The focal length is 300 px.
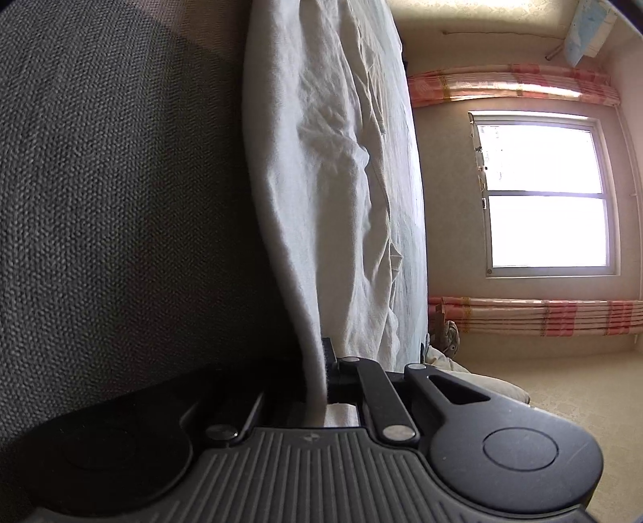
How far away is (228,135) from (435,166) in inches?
97.26

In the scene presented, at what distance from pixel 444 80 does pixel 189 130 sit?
2.635 metres

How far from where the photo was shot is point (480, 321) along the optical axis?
6.586ft

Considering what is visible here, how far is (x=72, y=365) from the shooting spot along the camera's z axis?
53 mm

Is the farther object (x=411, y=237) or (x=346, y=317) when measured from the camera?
(x=411, y=237)

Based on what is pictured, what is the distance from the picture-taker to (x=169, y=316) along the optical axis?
8.1 cm

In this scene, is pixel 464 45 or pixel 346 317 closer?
pixel 346 317

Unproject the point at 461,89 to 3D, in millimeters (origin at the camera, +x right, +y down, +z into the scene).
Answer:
(1224, -1518, 1859)

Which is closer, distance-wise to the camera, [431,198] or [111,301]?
[111,301]

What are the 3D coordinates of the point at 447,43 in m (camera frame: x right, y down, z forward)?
(1.176, -2.009, 1.798)

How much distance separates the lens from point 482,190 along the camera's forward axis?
6.772ft

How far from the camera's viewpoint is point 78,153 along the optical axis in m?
0.048

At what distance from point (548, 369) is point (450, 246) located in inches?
50.92

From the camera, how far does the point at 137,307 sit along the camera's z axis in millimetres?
71

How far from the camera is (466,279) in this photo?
2.157m

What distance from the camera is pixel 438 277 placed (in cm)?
223.6

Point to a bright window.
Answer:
[543,197]

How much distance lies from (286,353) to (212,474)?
0.084 m
